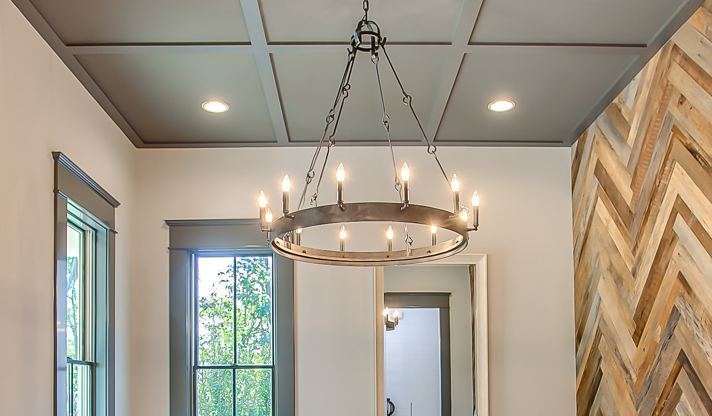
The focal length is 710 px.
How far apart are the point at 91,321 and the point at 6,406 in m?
1.09

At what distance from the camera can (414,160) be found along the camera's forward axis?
160 inches

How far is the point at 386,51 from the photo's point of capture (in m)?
2.90

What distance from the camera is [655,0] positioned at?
2504 millimetres

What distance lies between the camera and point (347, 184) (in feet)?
13.3

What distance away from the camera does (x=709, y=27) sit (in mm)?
2459

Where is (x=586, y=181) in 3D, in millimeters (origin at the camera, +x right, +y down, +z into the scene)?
(1225, -138, 3766)

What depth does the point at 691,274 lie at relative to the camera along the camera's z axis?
2.62 metres

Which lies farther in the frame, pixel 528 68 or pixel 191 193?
pixel 191 193

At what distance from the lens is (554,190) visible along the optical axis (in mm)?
4043

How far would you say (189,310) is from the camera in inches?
154

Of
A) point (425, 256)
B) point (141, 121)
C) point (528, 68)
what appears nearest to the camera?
point (425, 256)

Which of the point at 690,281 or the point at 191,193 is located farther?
the point at 191,193

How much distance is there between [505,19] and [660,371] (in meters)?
1.52

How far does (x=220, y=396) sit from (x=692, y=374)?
242cm

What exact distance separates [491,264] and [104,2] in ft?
8.04

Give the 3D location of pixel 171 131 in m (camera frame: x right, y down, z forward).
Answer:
(-0.99, -0.41, 3.80)

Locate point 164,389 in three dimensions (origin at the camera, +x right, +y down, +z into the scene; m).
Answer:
(-1.03, 0.98, 3.83)

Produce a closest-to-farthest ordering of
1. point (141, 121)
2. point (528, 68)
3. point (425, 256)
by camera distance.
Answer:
point (425, 256), point (528, 68), point (141, 121)

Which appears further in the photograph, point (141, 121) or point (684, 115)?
point (141, 121)

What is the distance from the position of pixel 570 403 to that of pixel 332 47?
2344 mm

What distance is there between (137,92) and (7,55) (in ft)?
3.10

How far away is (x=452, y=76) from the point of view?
3.14 m
